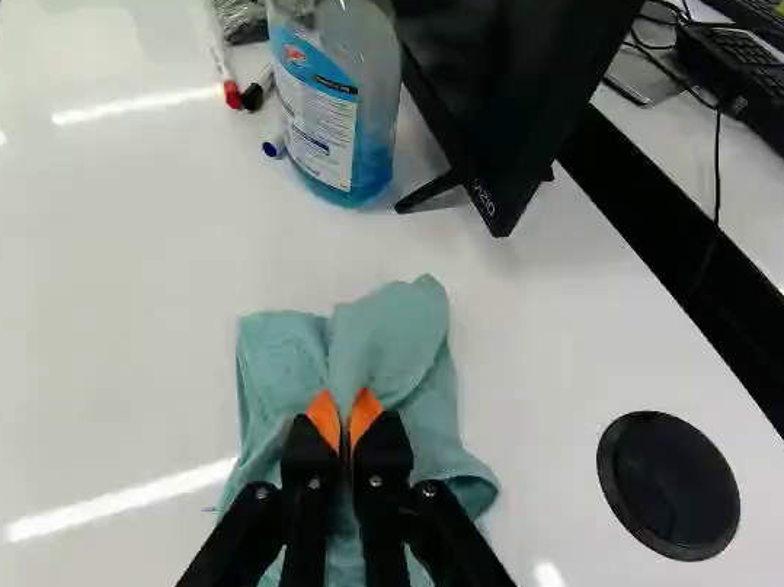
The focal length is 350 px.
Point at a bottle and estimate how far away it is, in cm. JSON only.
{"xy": [333, 38], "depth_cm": 21.0}
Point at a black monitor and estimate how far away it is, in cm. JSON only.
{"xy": [508, 60], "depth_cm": 19.4}
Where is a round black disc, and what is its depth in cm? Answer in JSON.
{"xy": [666, 478], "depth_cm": 21.2}
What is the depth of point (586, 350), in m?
0.251
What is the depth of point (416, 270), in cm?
28.2
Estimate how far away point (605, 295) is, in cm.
27.1
